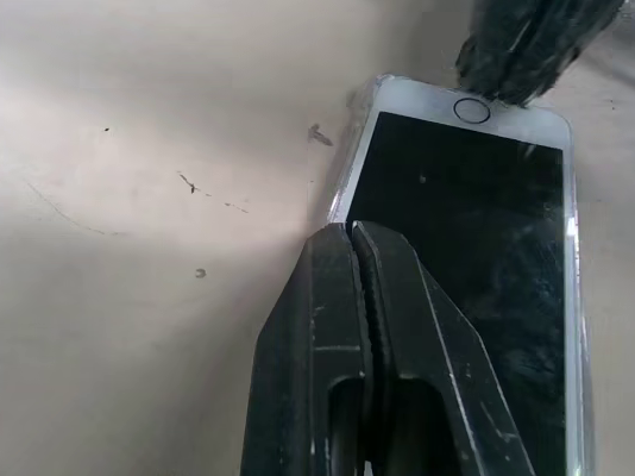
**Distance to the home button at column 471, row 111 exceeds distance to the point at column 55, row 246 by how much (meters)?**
0.028 m

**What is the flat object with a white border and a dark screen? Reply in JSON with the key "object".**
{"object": "smartphone"}

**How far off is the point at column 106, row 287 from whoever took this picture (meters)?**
0.097 m

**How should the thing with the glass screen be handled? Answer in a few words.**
Gently, without pressing the screen

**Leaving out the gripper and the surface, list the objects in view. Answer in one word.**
Phone

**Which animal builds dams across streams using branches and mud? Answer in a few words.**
The beaver

